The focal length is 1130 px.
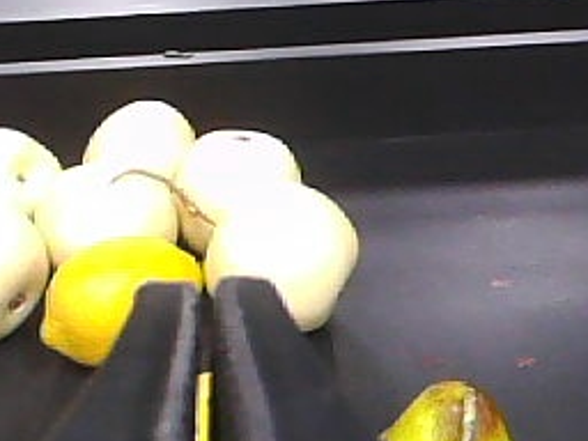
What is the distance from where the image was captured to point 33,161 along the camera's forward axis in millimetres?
704

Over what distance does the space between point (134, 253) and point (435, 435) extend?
21.8 cm

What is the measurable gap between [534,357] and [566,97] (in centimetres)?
29.9

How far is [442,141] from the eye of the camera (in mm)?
855

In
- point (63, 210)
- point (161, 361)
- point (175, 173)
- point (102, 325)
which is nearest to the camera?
point (161, 361)

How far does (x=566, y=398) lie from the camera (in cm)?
58.6

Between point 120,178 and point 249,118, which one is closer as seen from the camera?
point 120,178

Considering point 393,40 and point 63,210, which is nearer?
point 63,210

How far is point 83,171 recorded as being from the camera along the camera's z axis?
67.4cm

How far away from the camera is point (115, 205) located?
64.5cm

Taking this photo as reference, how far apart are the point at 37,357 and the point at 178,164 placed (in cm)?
15.5

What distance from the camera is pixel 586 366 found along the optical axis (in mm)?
609

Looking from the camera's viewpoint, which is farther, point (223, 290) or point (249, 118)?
point (249, 118)

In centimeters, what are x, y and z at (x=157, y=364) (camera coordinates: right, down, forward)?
(-1.2, 1.2, 9.8)

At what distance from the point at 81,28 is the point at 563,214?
40.7 centimetres

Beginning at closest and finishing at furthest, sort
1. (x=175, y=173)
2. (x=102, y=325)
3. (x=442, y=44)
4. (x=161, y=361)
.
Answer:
(x=161, y=361)
(x=102, y=325)
(x=175, y=173)
(x=442, y=44)

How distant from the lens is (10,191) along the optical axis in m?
0.682

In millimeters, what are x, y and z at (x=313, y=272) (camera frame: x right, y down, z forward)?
(10, 27, 600)

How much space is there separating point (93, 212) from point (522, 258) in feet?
0.848

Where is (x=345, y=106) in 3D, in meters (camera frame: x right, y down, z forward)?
(0.038, -0.084, 0.846)

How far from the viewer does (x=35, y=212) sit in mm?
661

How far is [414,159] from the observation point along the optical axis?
0.829 metres

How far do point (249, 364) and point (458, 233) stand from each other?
64.3 centimetres
